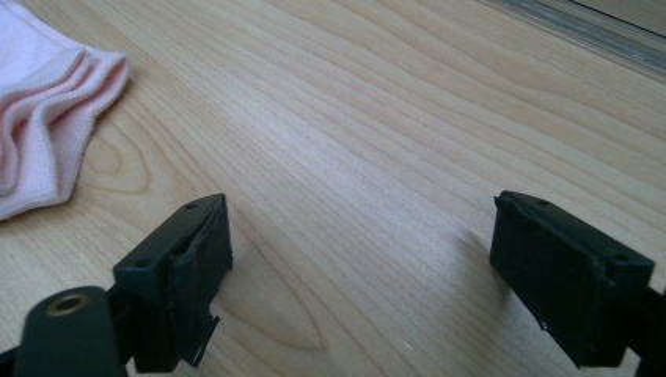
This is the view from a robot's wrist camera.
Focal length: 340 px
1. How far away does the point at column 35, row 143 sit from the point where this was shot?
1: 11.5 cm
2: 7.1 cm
1
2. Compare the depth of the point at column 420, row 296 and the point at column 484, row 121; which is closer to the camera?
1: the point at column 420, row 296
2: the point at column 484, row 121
1
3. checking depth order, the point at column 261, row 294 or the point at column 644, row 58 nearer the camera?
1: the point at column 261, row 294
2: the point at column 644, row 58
1
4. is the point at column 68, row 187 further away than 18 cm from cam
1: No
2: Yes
1
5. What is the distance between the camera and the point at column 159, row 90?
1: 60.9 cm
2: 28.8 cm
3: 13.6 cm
3
